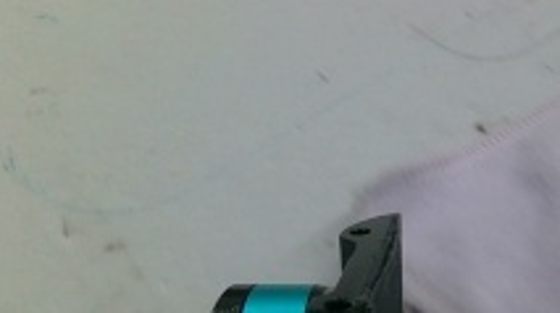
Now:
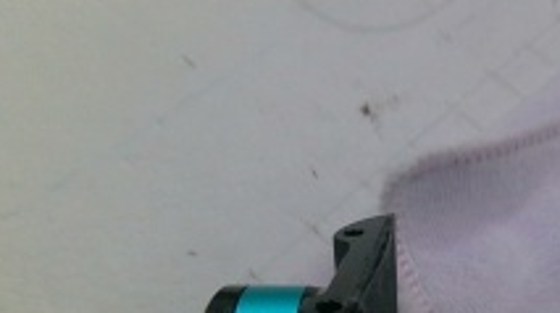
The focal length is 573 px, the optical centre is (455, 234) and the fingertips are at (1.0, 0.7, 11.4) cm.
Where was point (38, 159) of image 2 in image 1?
[194, 152]
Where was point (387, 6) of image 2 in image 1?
[495, 38]
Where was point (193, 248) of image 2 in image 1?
[328, 238]
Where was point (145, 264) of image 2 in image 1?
[288, 249]
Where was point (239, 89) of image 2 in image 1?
[367, 103]
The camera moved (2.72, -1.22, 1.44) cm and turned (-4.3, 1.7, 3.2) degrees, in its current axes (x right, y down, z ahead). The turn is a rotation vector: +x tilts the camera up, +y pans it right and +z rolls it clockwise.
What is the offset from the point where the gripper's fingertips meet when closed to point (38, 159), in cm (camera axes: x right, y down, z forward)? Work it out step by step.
In image 1: (194, 152)
Lens distortion: small
Without the rotation = (194, 152) rotated by (4.3, -1.7, -3.2) degrees = (164, 122)
Disparity in x = 164 - 38 = 126 px
Pixels from centre = 164 - 455 = -291 px
Depth = (focal length * move right - pixels from centre * move ahead) / disparity = (573 * 2.72 - (-291) * 1.44) / 126 = (1558.56 - (-419.04)) / 126 = 1977.6 / 126 = 15.7 cm
Right of the camera ~ -11.6 cm
Down from the camera ~ -2.1 cm
From the fingertips = (right, down, depth) - fingertips = (-11.6, -2.1, 15.7) - (1.0, 0.7, 11.4) = (-12.6, -2.8, 4.3) cm
Would closing now pinch that exact spot? no
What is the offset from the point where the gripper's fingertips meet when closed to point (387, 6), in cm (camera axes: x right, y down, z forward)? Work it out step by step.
In image 1: (495, 38)
Lens distortion: small
Without the rotation = (495, 38) rotated by (4.3, -1.7, -3.2) degrees = (466, -13)
Disparity in x = 466 - 387 = 79 px
Pixels from centre = 466 - 455 = 11 px
Depth = (focal length * move right - pixels from centre * move ahead) / disparity = (573 * 2.72 - 11 * 1.44) / 79 = (1558.56 - 15.84) / 79 = 1542.72 / 79 = 19.5 cm
Right of the camera = (x - centre x) * depth / focal length = (387 - 455) * 19.5 / 573 = -2.3 cm
Down from the camera = (y - centre y) * depth / focal length = (6 - 234) * 19.5 / 573 = -7.8 cm
From the fingertips = (right, down, depth) - fingertips = (-2.3, -7.8, 19.5) - (1.0, 0.7, 11.4) = (-3.3, -8.5, 8.1) cm
Would closing now pinch that exact spot? no
